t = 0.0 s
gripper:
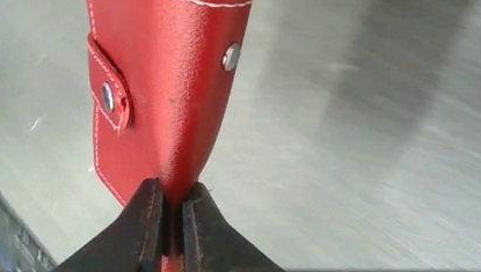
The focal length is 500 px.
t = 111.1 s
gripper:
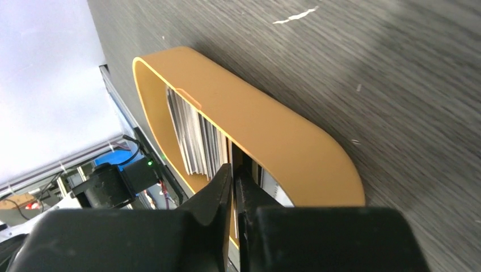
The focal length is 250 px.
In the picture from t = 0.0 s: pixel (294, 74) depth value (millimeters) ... 240
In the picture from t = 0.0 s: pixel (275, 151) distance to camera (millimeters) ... 257
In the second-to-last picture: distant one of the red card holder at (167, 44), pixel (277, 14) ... pixel (277, 14)
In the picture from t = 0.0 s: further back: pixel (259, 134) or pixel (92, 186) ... pixel (92, 186)
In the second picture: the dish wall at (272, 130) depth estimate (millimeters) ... 111
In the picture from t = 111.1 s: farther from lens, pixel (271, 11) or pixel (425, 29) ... pixel (271, 11)
